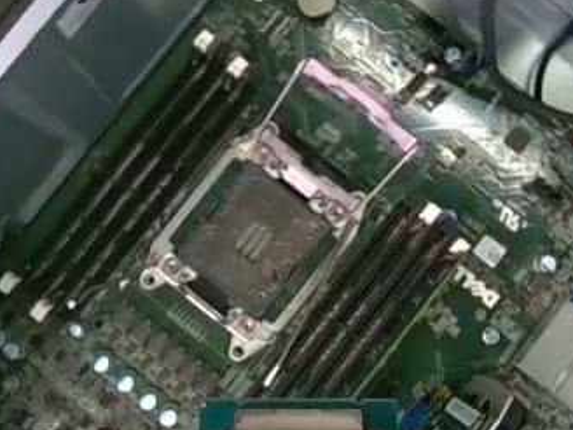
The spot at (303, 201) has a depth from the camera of 0.341 metres.
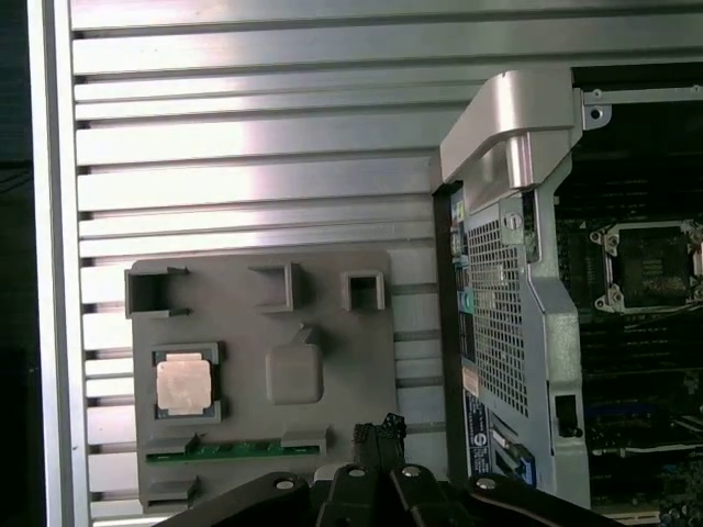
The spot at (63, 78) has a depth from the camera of 0.374 metres.
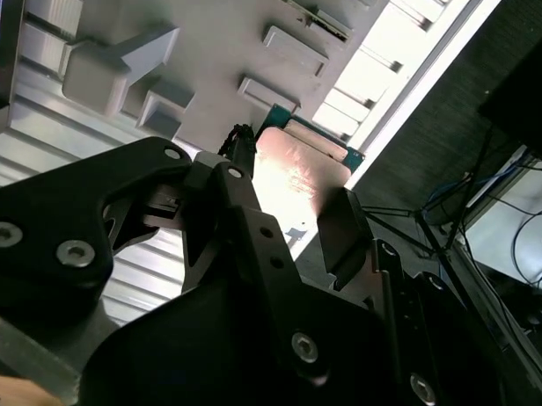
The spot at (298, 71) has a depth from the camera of 0.306 metres.
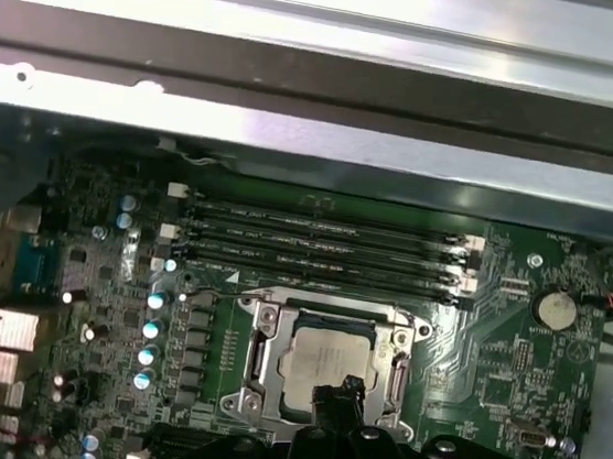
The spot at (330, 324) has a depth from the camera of 0.226 metres.
